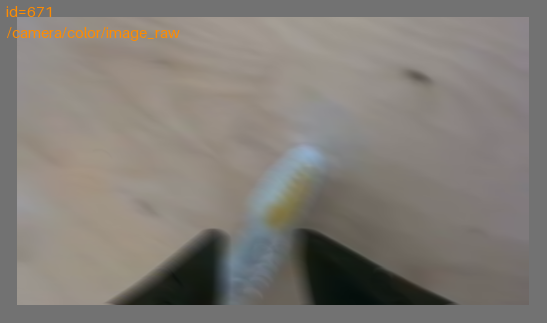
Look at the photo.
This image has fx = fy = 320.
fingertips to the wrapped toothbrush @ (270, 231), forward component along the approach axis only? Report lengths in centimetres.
1.3
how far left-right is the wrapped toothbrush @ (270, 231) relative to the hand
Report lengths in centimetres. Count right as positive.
+0.4
